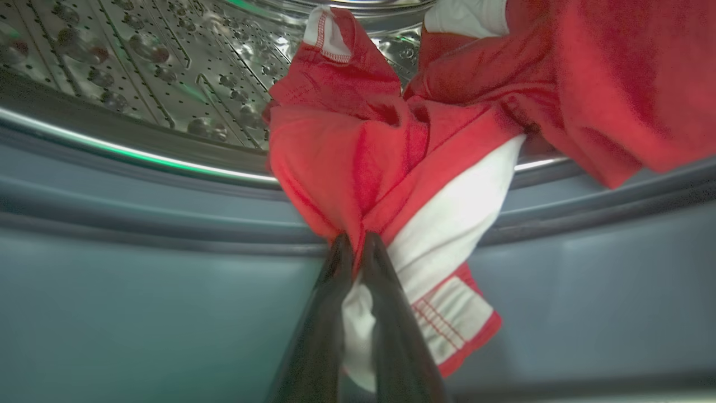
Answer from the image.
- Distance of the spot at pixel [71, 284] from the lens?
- approximately 82 mm
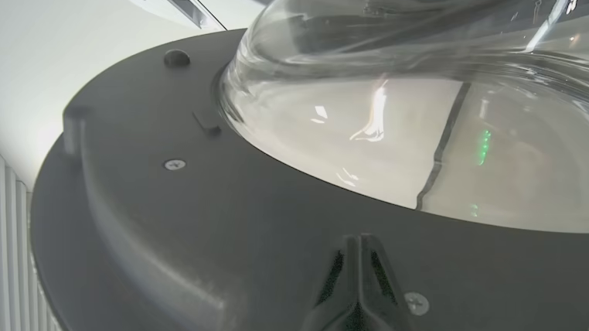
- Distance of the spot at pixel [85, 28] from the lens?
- approximately 1334 mm
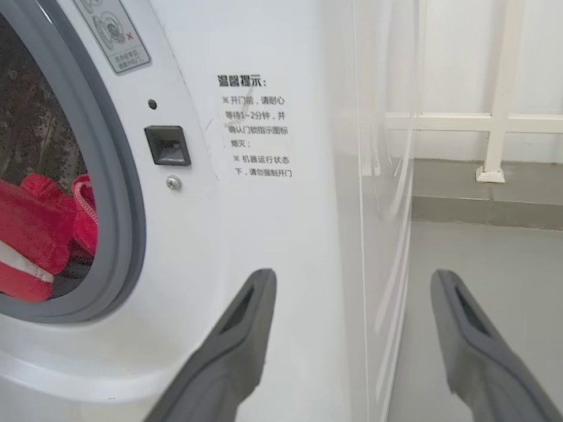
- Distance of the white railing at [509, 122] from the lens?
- approximately 1034 mm
